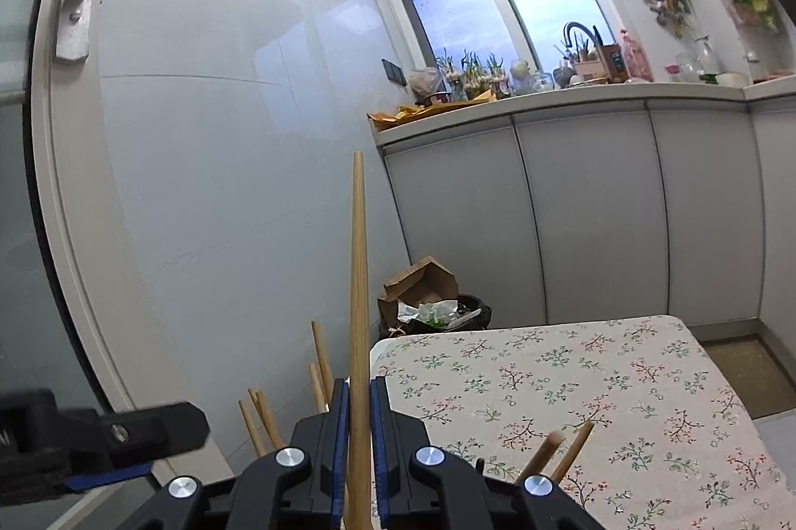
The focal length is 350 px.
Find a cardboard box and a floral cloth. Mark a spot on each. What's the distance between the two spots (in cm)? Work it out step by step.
Cardboard box: pixel (424, 281), depth ≈ 93.0 cm
Floral cloth: pixel (500, 398), depth ≈ 42.2 cm
Gap in the image plane ≈ 18.8 cm
Depth gap = 93.0 - 42.2 = 50.8 cm
Total distance = √(gap in the image plane² + depth gap²) = √(18.8² + 50.8²) = 54.2 cm
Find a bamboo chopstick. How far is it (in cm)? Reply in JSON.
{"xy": [571, 456], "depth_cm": 11.2}
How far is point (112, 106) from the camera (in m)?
0.331
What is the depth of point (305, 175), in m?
0.690
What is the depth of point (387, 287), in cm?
85.0
